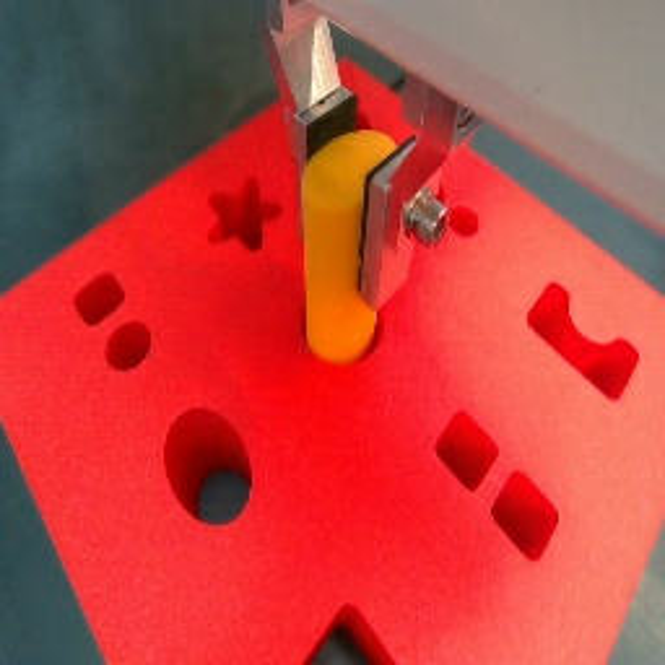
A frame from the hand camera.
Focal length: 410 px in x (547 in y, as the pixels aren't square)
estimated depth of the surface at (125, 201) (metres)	0.236
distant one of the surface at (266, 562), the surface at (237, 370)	surface at (237, 370)
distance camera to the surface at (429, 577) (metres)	0.132
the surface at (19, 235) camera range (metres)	0.211
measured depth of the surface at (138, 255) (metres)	0.187
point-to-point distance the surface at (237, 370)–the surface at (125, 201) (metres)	0.130
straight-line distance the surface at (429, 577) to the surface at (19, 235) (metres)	0.232
